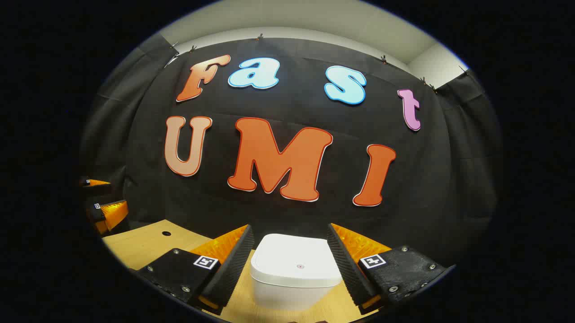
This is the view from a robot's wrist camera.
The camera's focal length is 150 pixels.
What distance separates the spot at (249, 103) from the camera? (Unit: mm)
The spot at (249, 103) sits about 460 mm away.
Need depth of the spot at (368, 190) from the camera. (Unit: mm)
Estimated at 497 mm.
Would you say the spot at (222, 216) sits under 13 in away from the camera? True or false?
False.
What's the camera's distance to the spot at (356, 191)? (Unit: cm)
The spot at (356, 191) sits about 49.9 cm away.
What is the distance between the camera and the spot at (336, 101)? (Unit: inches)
Around 18.1 in.
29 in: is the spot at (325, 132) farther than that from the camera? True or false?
False.
